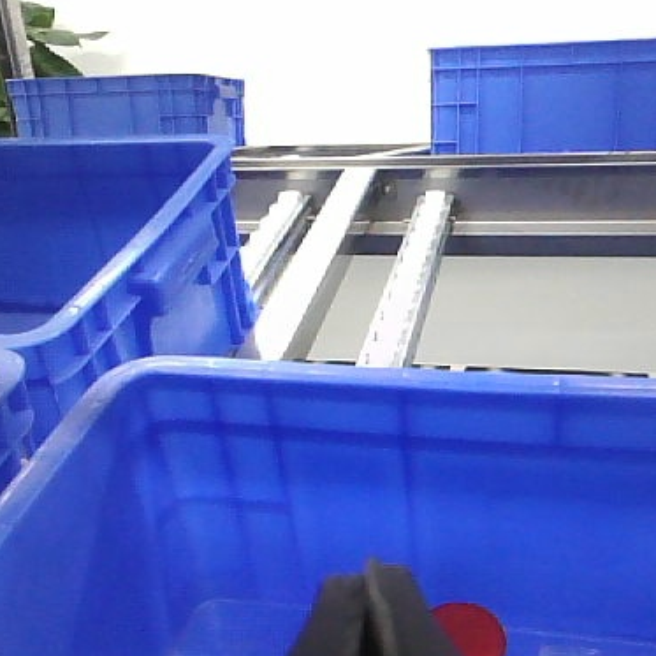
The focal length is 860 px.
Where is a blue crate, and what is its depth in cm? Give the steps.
Pixel: (131, 104)
Edge pixels: (12, 102), (241, 110)
Apparent size = sqrt((241 - 12)^2 + (110 - 102)^2) = 229 px
Physical size ≈ 49.1 cm
Depth = focal length * physical size / apparent size = 860 * 49.1 / 229 = 184.4 cm
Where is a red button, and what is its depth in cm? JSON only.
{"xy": [473, 630], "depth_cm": 37.8}
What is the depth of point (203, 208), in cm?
64.0
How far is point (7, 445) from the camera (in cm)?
42.1
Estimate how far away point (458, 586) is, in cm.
45.6
